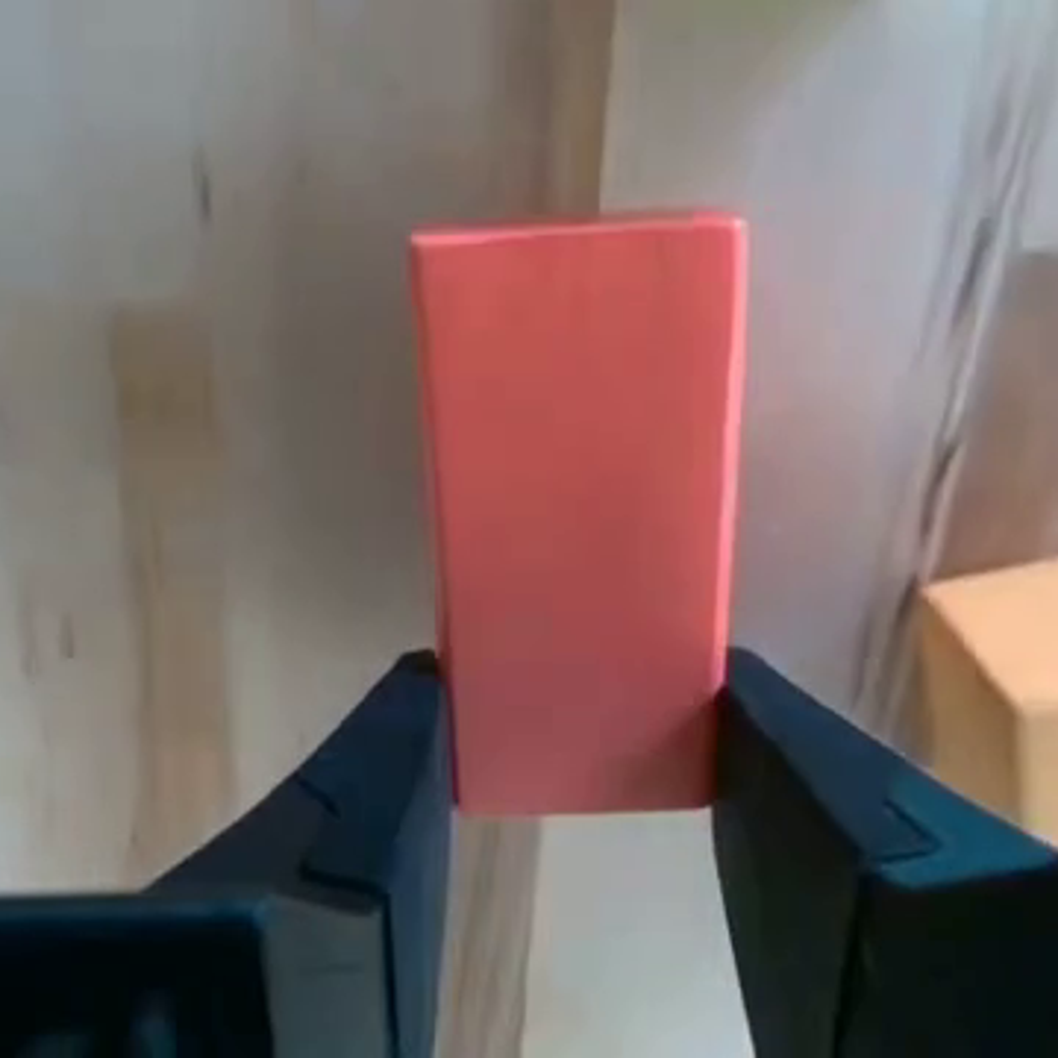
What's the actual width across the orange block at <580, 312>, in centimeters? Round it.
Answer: Somewhere near 3 cm.
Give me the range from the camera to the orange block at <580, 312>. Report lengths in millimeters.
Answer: Depth: 82 mm.
